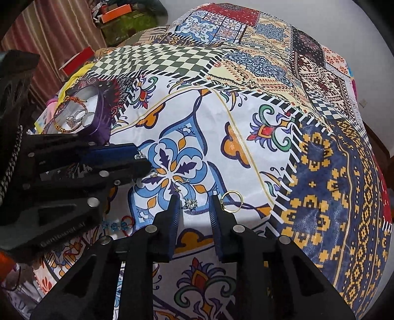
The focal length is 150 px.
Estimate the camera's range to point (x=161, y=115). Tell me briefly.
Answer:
About 14.7 cm from the camera.
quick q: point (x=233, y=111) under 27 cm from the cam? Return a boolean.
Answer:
true
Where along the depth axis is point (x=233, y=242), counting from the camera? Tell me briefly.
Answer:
The depth is 7.1 cm.
